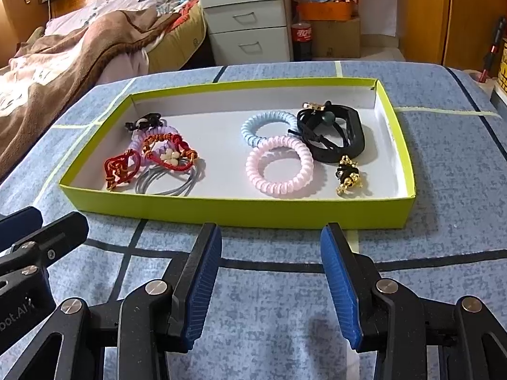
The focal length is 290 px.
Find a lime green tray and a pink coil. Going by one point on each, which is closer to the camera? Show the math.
Lime green tray: at (383, 204), depth ≈ 16.0 cm
Pink coil: at (277, 189), depth ≈ 20.6 cm
Compare the depths: 16.0 < 20.6
Closer: lime green tray
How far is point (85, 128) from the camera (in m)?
0.33
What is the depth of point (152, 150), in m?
0.25
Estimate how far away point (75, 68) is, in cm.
72.3
